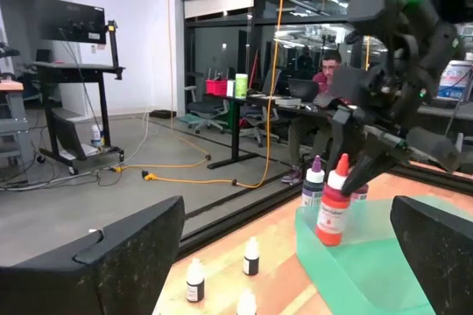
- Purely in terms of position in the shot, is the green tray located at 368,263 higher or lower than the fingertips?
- Lower
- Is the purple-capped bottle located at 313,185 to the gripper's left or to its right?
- Right
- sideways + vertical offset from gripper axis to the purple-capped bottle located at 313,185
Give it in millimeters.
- 64 mm right and 134 mm down
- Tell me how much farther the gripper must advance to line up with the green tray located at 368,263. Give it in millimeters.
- Approx. 212 mm
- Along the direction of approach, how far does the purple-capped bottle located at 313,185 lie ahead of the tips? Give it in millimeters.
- Approx. 309 mm
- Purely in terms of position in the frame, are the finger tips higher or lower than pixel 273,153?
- Lower
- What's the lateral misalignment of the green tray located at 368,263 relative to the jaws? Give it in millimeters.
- 127 mm right
